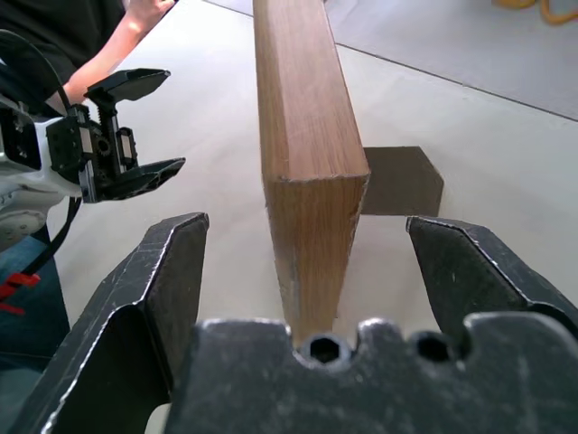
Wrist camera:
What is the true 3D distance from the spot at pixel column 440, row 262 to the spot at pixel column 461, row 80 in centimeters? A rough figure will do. About 25 centimetres, straight-line.
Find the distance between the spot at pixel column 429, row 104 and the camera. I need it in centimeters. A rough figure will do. I'd estimate 28 centimetres.
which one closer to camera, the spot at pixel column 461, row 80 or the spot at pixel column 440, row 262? Pretty sure it's the spot at pixel column 440, row 262.
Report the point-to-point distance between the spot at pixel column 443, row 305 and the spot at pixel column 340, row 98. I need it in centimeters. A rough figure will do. Around 7 centimetres, point to point.
